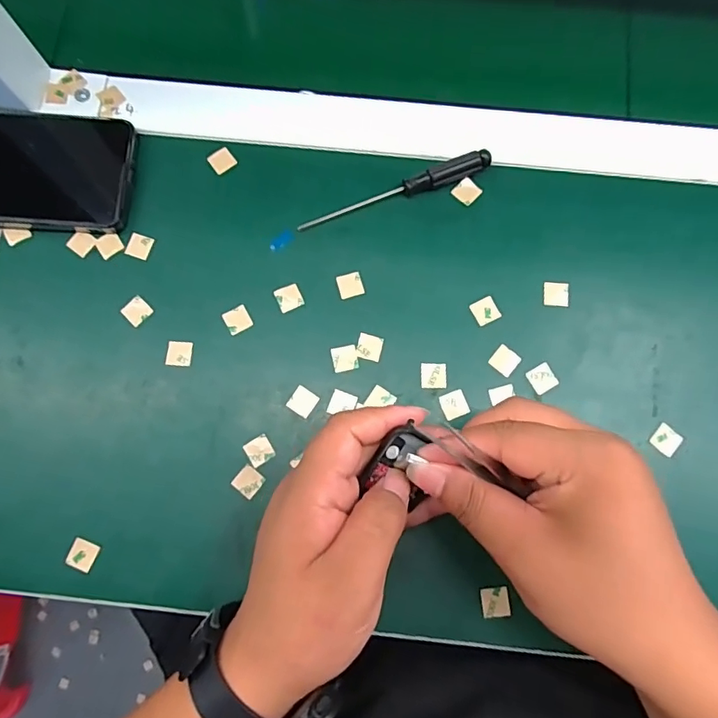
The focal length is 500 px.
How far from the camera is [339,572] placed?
216 millimetres

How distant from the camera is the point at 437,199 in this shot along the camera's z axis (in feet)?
1.088

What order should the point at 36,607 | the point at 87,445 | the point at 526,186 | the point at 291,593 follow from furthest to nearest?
the point at 36,607
the point at 526,186
the point at 87,445
the point at 291,593

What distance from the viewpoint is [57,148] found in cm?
39.1

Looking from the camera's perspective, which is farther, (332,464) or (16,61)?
(16,61)

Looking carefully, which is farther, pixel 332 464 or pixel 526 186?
pixel 526 186

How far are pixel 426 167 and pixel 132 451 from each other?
256 mm

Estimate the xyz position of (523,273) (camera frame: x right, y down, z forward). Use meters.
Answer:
(0.106, -0.056, 0.324)

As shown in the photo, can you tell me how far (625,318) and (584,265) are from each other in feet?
0.137

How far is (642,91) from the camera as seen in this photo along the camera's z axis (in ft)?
2.457

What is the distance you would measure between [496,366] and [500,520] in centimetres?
11.5

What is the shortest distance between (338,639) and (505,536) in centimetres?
8.4

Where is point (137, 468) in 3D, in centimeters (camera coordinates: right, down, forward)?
(-13.3, 6.6, 29.9)

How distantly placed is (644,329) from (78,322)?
14.15 inches

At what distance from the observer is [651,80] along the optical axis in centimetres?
74.0

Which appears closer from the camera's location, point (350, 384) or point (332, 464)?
point (332, 464)

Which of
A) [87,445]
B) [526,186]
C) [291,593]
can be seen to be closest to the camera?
[291,593]

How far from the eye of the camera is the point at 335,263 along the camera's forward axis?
0.324 meters

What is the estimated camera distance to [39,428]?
301mm

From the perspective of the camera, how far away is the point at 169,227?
333 mm

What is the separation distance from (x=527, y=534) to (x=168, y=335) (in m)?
0.235

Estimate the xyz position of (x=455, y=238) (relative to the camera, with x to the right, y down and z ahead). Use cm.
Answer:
(6.3, -7.9, 32.8)

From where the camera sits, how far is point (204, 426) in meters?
0.305
